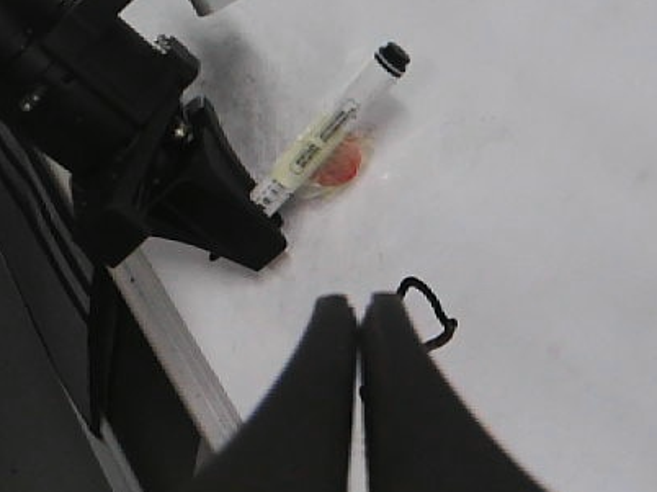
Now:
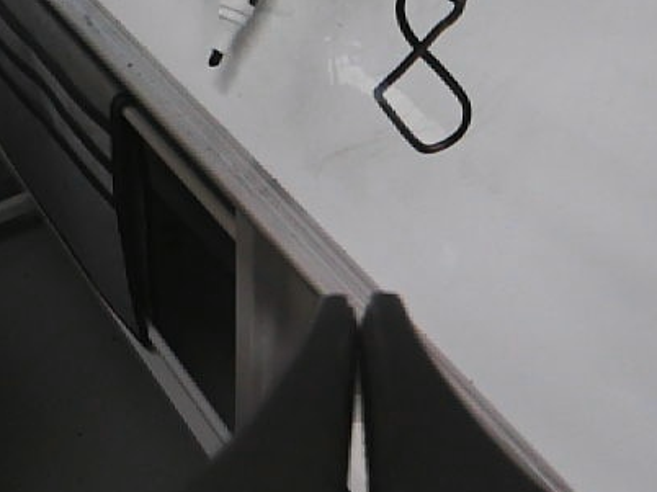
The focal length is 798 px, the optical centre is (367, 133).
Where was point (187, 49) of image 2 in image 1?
[188, 279]
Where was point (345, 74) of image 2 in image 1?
hidden
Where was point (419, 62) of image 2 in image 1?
hidden
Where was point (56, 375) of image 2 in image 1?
out of view
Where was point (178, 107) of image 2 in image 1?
[174, 339]
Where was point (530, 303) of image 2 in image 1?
out of view
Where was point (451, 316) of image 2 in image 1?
out of view
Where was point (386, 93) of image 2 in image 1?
hidden
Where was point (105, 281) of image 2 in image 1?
[65, 368]
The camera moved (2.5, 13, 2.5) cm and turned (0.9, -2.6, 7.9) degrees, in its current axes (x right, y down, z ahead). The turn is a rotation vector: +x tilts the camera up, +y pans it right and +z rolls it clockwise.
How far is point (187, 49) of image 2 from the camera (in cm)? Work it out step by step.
Same point in image 1: (188, 279)
Lens distortion: small
With the camera's turn undone = (188, 279) rotated by (-0.9, 2.6, -7.9) degrees = (247, 311)
Disparity in y = 311 - 49 = 262 px
Pixels from centre = 311 - 133 = 178 px
Depth = (focal length * move down - pixels from centre * move ahead) / disparity = (798 * 13 - 178 * 2.5) / 262 = (10374 - 445) / 262 = 9929 / 262 = 37.9 cm
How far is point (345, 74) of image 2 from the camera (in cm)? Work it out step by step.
Same point in image 1: hidden, so can't triangulate
Depth ~ 32.9 cm
